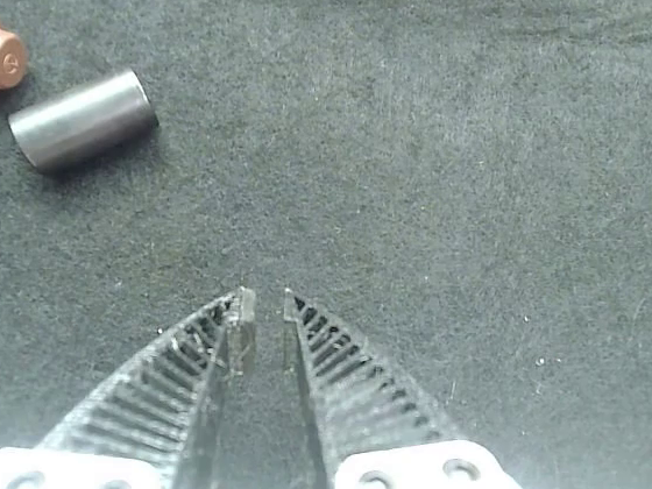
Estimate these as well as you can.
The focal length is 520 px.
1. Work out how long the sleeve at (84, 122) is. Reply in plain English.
I'd guess 1.4 inches.
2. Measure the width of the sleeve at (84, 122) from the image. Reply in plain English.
Somewhere near 0.7 inches.
